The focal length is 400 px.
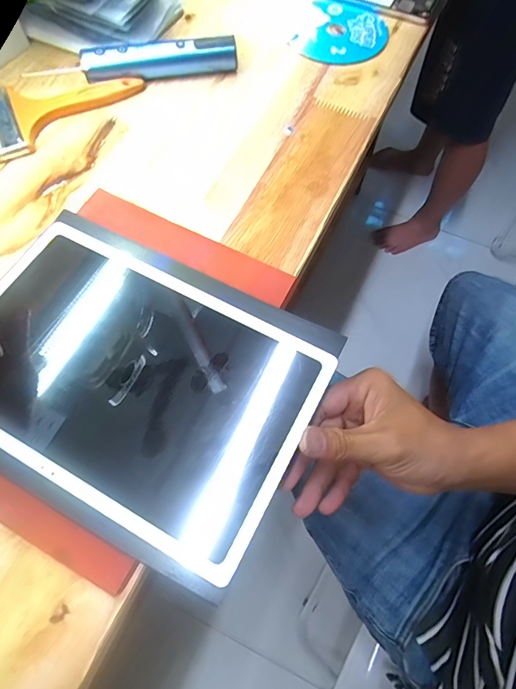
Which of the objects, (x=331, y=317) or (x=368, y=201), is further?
(x=368, y=201)

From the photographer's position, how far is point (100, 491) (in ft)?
0.792

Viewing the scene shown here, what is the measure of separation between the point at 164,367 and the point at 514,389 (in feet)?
1.420

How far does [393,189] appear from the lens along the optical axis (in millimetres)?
1253

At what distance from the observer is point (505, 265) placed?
1152 millimetres

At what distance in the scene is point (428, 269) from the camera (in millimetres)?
1150

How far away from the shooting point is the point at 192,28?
0.456 meters

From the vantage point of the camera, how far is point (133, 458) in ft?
0.812

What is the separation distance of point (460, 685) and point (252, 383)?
32.8 cm

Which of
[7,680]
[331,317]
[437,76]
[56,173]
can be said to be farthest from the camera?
[331,317]

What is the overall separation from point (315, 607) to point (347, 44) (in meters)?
0.950

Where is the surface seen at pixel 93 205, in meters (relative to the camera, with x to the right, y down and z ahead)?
(-0.142, -0.119, 0.348)

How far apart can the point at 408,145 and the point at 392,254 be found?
0.382 m

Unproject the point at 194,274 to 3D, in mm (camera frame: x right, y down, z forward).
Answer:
(-47, -52, 303)

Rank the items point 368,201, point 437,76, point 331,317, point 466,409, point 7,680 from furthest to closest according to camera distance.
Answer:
point 368,201 > point 331,317 > point 437,76 > point 466,409 > point 7,680

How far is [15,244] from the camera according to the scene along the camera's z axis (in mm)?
343

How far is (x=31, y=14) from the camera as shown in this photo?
16.29 inches

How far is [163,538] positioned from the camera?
232 millimetres

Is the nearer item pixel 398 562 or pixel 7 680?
pixel 7 680

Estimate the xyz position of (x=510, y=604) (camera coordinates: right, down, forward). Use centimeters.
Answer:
(20.1, 20.7, 32.2)

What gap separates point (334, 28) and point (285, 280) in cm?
32.7

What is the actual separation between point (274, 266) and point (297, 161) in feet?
0.389

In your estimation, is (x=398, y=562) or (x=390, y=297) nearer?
(x=398, y=562)
